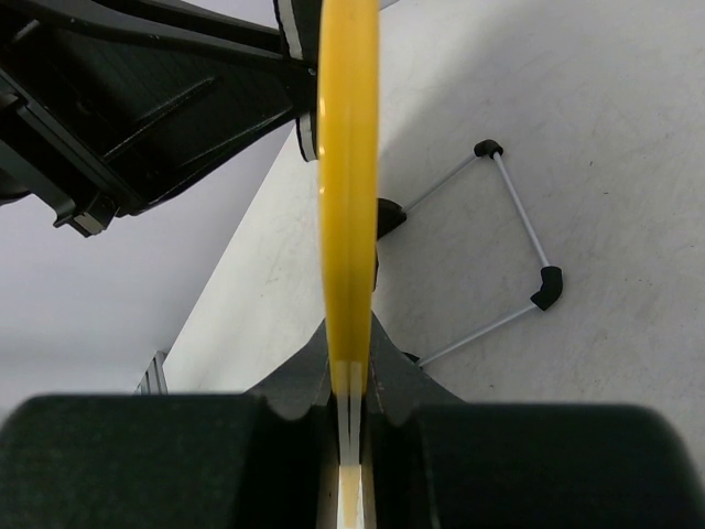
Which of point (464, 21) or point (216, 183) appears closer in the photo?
point (464, 21)

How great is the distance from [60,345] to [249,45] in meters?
0.778

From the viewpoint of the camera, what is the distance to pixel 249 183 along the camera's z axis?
811 mm

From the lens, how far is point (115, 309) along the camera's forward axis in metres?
0.756

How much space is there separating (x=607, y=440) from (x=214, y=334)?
25.58 inches

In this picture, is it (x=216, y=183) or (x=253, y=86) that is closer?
(x=253, y=86)

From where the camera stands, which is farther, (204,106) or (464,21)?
(464,21)

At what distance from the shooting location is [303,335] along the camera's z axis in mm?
434

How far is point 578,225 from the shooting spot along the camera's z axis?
0.806 ft

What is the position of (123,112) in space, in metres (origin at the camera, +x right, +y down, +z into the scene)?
(-0.078, -0.053, 0.145)

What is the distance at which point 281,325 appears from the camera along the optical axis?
0.480m

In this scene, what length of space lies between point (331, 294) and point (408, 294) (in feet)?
0.893

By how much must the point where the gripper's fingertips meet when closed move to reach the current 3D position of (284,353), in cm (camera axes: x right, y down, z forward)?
(-7.1, 6.9, 29.9)

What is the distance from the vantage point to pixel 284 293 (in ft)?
1.663

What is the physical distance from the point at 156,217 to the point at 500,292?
65.9 centimetres

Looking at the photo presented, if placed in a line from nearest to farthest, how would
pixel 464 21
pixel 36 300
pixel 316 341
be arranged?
pixel 316 341, pixel 464 21, pixel 36 300

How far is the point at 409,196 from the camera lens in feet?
1.283

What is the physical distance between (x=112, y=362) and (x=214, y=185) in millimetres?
371

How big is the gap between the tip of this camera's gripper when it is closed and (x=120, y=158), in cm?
9.9

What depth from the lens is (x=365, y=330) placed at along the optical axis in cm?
7.3

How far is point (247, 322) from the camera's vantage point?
0.559 meters

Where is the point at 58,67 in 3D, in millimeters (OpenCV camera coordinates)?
(-92, -63, 133)

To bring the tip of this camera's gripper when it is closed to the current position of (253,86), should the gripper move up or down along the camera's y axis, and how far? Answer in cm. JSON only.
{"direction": "up", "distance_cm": 8.1}

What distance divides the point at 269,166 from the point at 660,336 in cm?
73.3

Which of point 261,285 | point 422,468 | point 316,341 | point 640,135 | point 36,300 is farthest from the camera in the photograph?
point 36,300

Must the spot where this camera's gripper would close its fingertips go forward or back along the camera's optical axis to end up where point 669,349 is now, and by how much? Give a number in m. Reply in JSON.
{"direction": "forward", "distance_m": 0.036}

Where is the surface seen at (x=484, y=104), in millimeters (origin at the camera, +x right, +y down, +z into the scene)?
(111, -142, 365)
